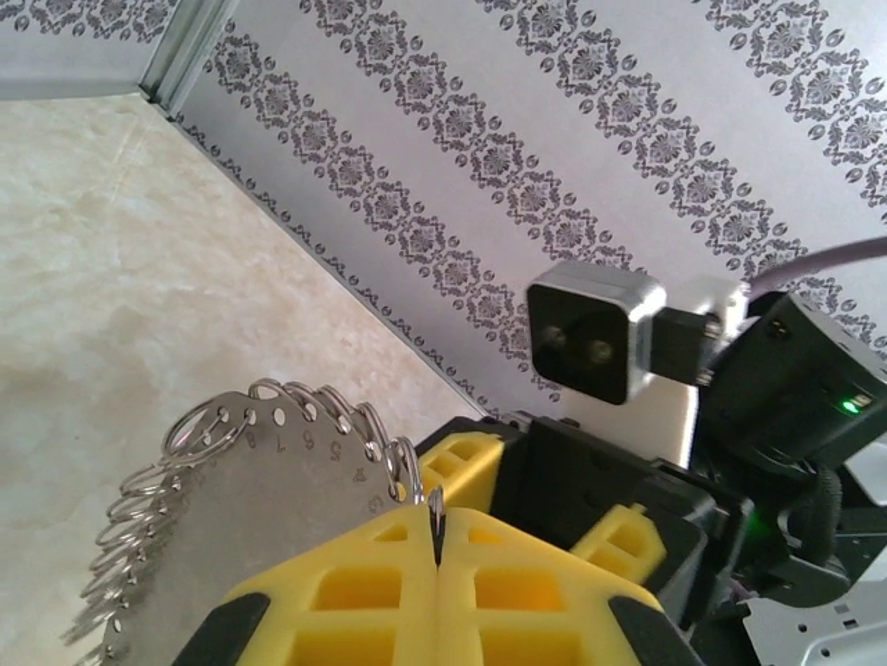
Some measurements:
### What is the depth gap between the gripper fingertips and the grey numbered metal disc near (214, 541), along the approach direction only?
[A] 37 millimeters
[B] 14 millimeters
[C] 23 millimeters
[A]

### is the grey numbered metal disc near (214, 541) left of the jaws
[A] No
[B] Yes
[B]

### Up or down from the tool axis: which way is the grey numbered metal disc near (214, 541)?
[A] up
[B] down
[B]

